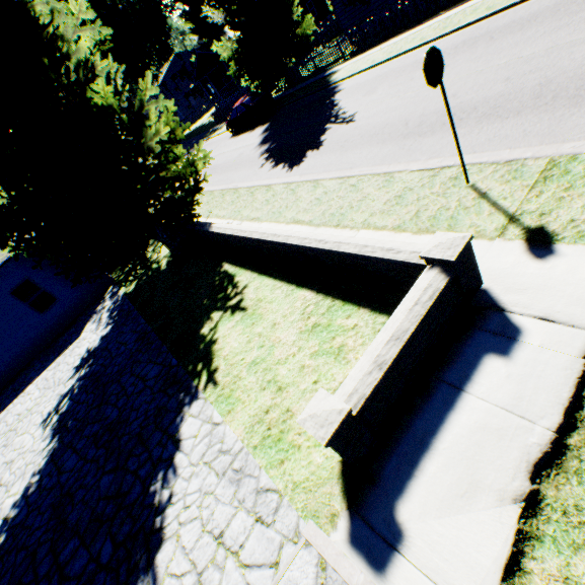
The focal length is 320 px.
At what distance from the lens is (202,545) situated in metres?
4.14

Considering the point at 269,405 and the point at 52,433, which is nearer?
the point at 269,405

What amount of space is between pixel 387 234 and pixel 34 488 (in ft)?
30.7

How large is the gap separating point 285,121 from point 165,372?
52.9 ft

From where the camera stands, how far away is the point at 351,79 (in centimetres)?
1653

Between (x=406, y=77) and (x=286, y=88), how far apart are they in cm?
1736

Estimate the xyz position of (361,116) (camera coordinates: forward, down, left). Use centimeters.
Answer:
(1190, -645, -250)

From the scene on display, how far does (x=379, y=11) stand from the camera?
68.2 feet

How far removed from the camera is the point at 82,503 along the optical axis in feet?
19.4

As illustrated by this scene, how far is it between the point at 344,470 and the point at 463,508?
124cm

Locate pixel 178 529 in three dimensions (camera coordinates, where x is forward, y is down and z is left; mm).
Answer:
(4476, 3293, 1582)

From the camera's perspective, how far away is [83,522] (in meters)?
5.57

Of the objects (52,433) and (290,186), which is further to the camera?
(290,186)

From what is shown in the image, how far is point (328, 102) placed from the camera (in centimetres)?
1576

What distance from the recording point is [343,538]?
3.31 meters

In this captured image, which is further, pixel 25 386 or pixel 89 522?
pixel 25 386

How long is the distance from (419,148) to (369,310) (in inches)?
199

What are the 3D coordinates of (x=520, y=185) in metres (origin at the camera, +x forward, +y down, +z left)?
(5.24, -1.71, -3.62)

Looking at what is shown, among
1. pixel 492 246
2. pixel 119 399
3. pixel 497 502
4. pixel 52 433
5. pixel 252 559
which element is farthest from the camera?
pixel 52 433

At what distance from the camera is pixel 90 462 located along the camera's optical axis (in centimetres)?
662

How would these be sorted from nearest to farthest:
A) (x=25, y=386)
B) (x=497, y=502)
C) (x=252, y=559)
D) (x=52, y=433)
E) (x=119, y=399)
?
(x=497, y=502)
(x=252, y=559)
(x=119, y=399)
(x=52, y=433)
(x=25, y=386)

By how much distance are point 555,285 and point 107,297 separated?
49.4 ft

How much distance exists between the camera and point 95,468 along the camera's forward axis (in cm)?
639
